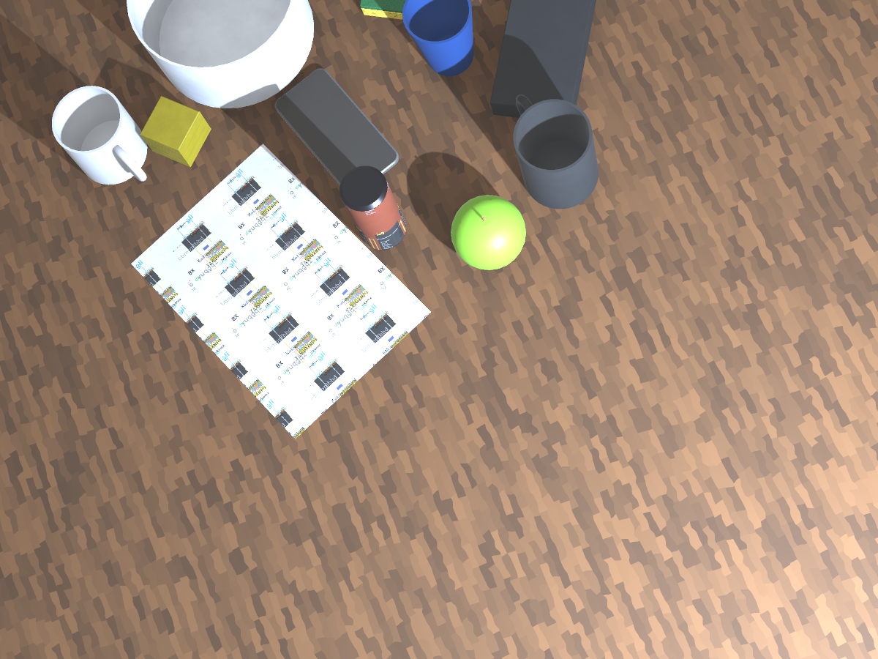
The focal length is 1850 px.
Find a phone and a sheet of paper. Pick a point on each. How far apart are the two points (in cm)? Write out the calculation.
Phone: pixel (334, 127), depth ≈ 217.1 cm
Sheet of paper: pixel (280, 290), depth ≈ 212.9 cm
Offset across the image ≈ 20.2 cm
Depth offset = 217.1 - 212.9 = 4.2 cm
Distance = sqrt(offset across the image^2 + depth offset^2) = sqrt(20.2^2 + 4.2^2) = 20.6 cm
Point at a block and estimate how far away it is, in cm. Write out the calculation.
Location: (175, 131)
Edges: (149, 116), (202, 145)
Span in pixels = sqrt((202 - 149)^2 + (145 - 116)^2) = 60 px
Actual span ≈ 7.0 cm
Distance = focal length * actual span / span in pixels = 1850 * 7.0 / 60 = 215.8 cm
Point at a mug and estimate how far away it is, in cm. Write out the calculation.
Location: (94, 129)
Edges: (67, 94), (132, 176)
Span in pixels = sqrt((132 - 67)^2 + (176 - 94)^2) = 105 px
Actual span ≈ 12.2 cm
Distance = focal length * actual span / span in pixels = 1850 * 12.2 / 105 = 215.0 cm
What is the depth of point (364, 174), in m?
2.010
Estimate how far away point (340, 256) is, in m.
2.130
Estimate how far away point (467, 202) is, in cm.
206.4
